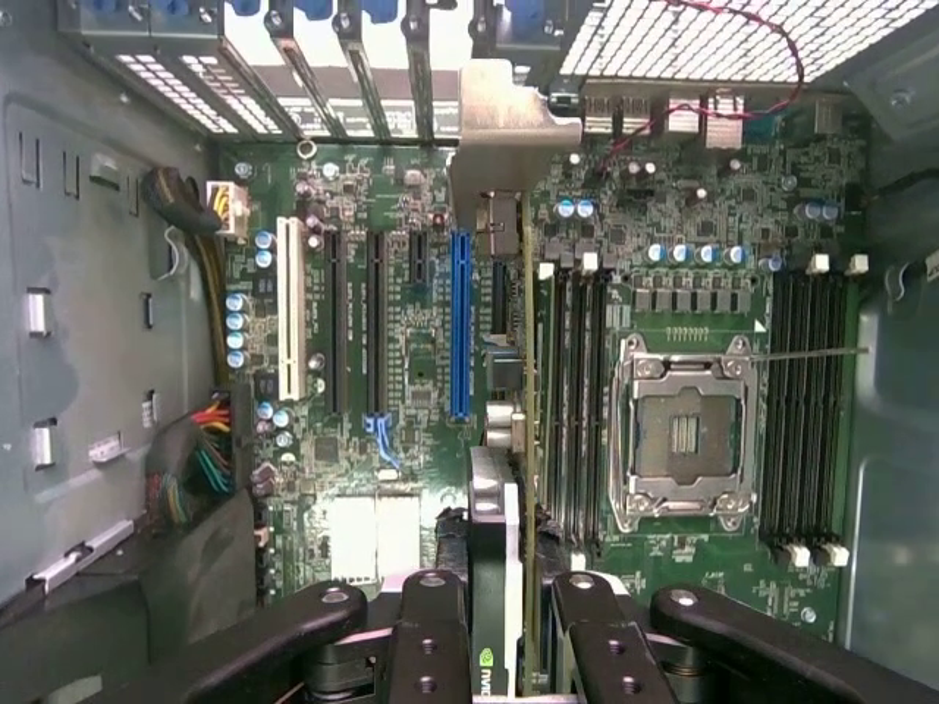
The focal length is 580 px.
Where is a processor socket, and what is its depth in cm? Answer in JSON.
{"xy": [682, 409], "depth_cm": 29.5}
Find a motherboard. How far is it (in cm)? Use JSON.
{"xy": [699, 267], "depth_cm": 29.1}
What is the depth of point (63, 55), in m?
0.174
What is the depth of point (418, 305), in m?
0.287
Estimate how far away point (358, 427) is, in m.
0.290
